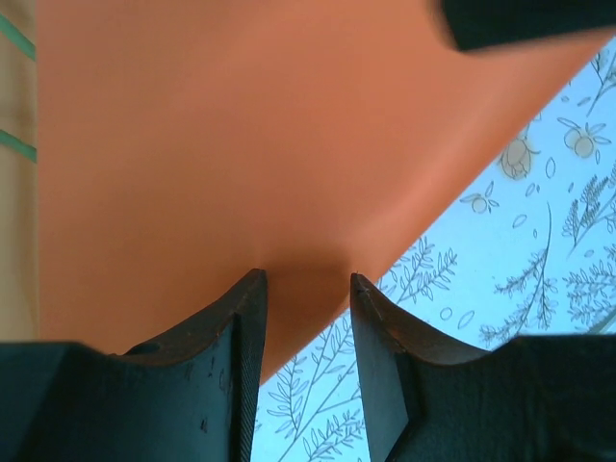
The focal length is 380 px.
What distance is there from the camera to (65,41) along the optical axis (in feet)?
0.470

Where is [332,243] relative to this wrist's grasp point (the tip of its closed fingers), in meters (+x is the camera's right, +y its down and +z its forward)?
(0.011, -0.014, 0.010)

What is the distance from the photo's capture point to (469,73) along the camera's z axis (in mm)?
161

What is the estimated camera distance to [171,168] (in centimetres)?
15.0

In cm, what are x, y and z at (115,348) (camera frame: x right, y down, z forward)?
(-7.7, 4.8, 15.3)

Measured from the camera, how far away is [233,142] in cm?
15.2

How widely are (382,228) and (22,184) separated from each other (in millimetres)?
151

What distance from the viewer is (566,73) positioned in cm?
18.0

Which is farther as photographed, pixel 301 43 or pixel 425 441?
pixel 301 43

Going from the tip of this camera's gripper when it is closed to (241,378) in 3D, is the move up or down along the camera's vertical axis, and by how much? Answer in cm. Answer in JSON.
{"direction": "down", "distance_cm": 1.9}

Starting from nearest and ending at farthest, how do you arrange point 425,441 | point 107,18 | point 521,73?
point 425,441, point 107,18, point 521,73

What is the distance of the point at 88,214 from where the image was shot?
148 millimetres

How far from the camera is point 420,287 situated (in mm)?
183

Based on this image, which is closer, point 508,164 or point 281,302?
point 281,302

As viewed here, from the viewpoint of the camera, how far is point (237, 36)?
149 mm

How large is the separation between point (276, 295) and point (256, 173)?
0.168 feet

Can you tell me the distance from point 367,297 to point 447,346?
0.039 meters

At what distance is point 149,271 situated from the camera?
15.2cm

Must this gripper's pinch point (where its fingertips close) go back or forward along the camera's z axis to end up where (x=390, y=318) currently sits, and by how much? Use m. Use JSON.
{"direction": "back", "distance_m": 0.054}

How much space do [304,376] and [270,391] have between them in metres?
0.017

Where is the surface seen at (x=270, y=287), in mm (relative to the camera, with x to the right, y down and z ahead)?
(-14, 23, 158)

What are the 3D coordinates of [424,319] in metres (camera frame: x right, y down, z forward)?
(0.059, 0.043, 0.184)

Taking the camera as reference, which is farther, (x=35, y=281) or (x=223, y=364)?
(x=35, y=281)

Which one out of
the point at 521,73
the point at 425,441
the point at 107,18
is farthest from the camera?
the point at 521,73

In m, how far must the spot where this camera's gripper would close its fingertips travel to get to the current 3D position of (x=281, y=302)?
0.019

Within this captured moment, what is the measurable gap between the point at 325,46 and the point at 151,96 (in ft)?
0.239

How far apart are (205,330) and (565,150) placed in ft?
0.641
